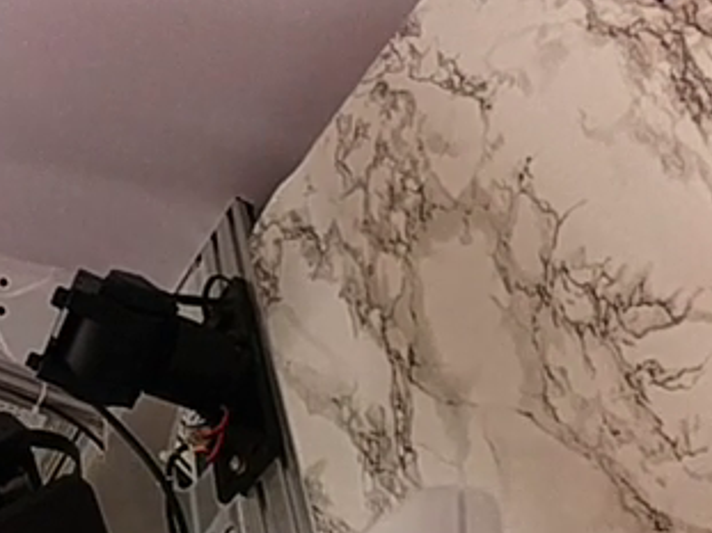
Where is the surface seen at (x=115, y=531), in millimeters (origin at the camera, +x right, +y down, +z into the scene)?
(-221, 241, 671)

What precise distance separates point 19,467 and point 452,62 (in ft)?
1.38

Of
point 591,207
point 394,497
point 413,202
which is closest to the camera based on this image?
point 591,207

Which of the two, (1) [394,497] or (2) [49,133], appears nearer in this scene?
(1) [394,497]

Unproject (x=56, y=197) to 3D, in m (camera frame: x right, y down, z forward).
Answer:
(-0.277, -0.067, 0.695)

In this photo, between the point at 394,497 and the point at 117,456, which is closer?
the point at 394,497

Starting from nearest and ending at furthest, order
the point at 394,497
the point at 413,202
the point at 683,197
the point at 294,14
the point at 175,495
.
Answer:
the point at 683,197 → the point at 394,497 → the point at 413,202 → the point at 175,495 → the point at 294,14

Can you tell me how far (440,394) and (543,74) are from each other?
18.9 cm

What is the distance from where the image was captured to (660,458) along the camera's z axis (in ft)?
0.89

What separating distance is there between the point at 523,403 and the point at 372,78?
0.34 m

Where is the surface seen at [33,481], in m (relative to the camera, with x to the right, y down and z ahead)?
(-0.077, 0.050, 0.171)

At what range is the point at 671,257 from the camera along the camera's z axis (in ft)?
1.01

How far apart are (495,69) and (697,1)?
0.484ft

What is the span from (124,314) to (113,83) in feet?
0.82

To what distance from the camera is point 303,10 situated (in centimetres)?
64.8

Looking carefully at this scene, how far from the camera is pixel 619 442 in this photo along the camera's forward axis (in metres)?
0.29

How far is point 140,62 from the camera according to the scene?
0.65m

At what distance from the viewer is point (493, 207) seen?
420 mm

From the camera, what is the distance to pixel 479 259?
410mm

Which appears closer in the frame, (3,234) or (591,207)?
(591,207)

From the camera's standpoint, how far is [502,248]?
0.40 metres

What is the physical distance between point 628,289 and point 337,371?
0.21m

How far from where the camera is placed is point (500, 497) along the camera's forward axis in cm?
32.9
